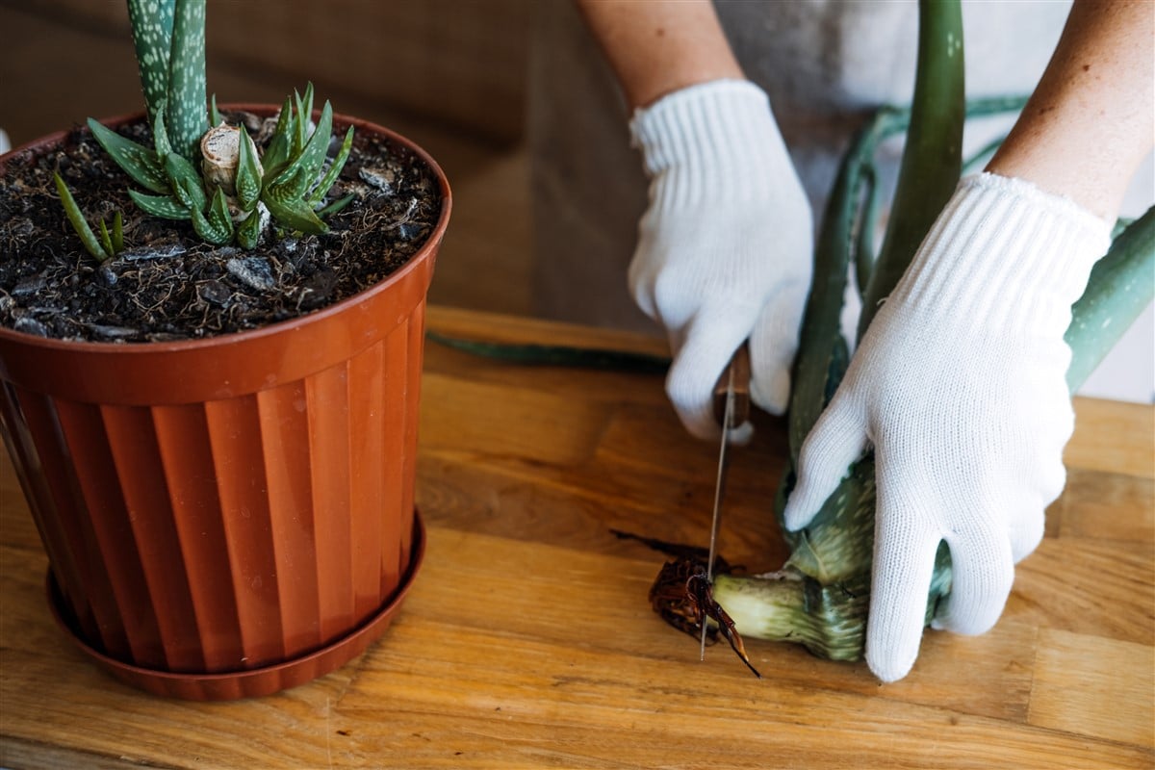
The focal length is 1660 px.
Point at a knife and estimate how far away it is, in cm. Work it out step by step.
Position in the image: (729, 421)
Edges: (701, 658), (743, 345)
Size in the image = √((743 − 701)² + (658 − 345)²) = 316 px
Actual size ≈ 14.7 cm
Depth = focal length × actual size ÷ size in the image = 1660 × 14.7 ÷ 316 = 77.2 cm
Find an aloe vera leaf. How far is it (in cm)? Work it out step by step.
Position in the image: (833, 281)
Edges: (791, 457), (882, 111)
Size in the image = √((882 − 791)² + (457 − 111)²) = 358 px
Actual size ≈ 17.5 cm
Depth = focal length × actual size ÷ size in the image = 1660 × 17.5 ÷ 358 = 81.1 cm
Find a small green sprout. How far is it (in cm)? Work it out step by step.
Position in the image: (86, 231)
Edges: (52, 174), (116, 253)
Size in the image = √((116 − 52)² + (253 − 174)²) = 102 px
Actual size ≈ 3.7 cm
Depth = focal length × actual size ÷ size in the image = 1660 × 3.7 ÷ 102 = 60.2 cm
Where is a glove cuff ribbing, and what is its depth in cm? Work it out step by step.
Position in the image: (1006, 256)
Edges: (905, 275), (1108, 238)
Size in the image = √((1108 − 905)² + (275 − 238)²) = 206 px
Actual size ≈ 8.5 cm
Depth = focal length × actual size ÷ size in the image = 1660 × 8.5 ÷ 206 = 68.5 cm
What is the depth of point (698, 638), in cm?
70.1
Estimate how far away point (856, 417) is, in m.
0.696
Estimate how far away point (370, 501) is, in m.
0.654
